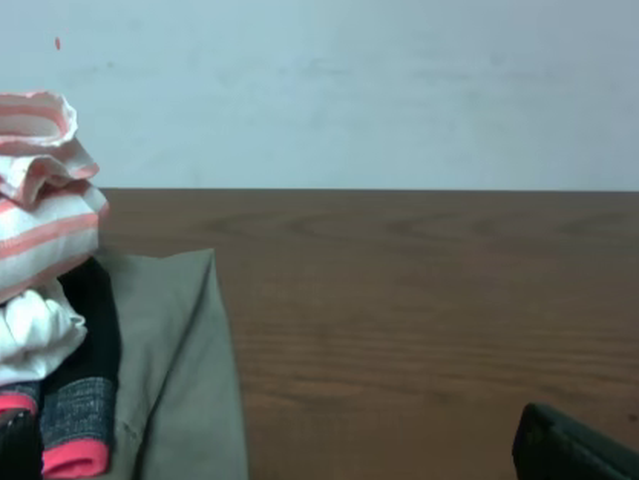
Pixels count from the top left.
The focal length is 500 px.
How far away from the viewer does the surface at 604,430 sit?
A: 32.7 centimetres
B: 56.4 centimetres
A

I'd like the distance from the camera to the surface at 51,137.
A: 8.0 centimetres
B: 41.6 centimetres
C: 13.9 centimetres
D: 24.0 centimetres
D

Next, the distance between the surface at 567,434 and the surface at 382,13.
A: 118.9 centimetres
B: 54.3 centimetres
B

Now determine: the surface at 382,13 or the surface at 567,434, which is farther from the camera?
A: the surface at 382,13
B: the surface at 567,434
A

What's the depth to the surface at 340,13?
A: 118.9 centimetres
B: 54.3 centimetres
B

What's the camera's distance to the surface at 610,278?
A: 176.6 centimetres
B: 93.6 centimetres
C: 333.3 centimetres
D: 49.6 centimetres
D

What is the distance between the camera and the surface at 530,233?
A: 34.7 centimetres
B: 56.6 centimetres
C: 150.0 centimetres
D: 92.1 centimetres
B

